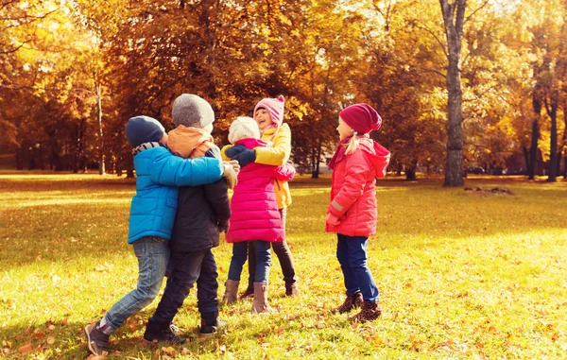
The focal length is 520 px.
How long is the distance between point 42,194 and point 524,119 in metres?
34.5

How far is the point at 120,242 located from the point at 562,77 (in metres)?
35.4

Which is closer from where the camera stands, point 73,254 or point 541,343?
point 541,343

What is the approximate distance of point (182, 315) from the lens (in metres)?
5.30

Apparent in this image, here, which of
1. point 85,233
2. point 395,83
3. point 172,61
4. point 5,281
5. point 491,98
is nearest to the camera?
point 5,281

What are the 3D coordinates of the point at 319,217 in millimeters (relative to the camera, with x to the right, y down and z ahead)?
(1007, 1046, 14414)

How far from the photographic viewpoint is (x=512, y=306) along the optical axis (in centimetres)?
575

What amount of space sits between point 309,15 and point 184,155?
22.0 meters

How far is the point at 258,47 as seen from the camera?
22016mm

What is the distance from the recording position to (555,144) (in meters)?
37.1

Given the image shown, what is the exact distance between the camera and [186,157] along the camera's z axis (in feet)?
14.2

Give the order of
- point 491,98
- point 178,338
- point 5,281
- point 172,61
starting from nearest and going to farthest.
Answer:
point 178,338 < point 5,281 < point 172,61 < point 491,98

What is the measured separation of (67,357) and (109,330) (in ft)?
1.29

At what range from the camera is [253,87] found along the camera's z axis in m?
26.4

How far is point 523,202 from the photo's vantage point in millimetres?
19922

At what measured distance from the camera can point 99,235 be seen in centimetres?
1104

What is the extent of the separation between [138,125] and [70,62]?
1058 inches

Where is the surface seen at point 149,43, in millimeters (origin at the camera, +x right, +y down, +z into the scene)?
(-5594, -5693, 21781)

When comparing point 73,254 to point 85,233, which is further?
point 85,233

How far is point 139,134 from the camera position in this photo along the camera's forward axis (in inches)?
164

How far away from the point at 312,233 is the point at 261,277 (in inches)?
237

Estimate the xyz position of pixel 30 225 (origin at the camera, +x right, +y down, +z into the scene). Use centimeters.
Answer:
(-607, 109, 1249)

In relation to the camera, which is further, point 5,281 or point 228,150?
point 5,281
